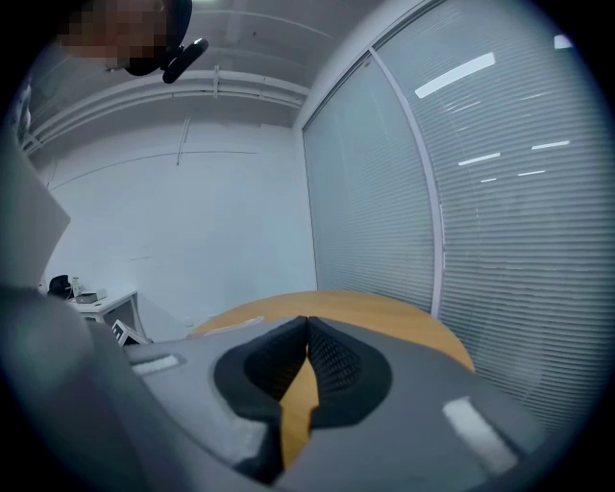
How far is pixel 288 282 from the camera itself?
5.292ft

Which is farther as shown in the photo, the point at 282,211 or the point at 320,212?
the point at 282,211

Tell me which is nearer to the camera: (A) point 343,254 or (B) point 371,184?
(B) point 371,184

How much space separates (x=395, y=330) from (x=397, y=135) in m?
0.930

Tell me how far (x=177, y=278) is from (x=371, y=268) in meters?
1.728

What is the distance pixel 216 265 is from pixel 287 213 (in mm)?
951

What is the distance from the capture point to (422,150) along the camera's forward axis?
49.3 centimetres

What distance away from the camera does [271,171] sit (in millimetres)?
1574

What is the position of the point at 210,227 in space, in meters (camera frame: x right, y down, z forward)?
(-0.987, -0.185, 1.287)

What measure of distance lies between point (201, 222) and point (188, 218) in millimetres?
140

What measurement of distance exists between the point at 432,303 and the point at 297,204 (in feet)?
5.173

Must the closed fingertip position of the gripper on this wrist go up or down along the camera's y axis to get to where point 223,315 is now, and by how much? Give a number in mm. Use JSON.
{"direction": "down", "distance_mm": 302}

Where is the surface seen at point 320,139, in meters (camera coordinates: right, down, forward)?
(0.111, -1.022, 1.209)

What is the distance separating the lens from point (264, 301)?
821mm

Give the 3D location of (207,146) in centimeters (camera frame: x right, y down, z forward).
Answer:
(-116.3, -113.3, 125.3)

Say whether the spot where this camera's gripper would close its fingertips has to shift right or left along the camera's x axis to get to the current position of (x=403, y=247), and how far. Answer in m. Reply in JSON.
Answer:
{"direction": "right", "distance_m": 0.495}

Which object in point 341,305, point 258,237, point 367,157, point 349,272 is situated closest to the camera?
point 341,305

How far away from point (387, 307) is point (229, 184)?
173.0 cm

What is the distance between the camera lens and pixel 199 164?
1.225 m

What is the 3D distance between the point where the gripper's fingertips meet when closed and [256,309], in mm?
720

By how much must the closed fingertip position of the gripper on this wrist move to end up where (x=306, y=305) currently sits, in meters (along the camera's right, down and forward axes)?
(-0.008, 0.264, 0.628)

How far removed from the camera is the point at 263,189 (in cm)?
153.1

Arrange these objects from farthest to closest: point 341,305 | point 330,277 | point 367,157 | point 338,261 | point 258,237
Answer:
point 258,237 → point 330,277 → point 338,261 → point 367,157 → point 341,305

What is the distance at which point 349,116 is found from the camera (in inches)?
33.72

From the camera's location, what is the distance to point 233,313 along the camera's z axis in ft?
2.145

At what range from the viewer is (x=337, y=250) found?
1.154 m

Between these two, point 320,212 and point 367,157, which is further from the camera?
point 320,212
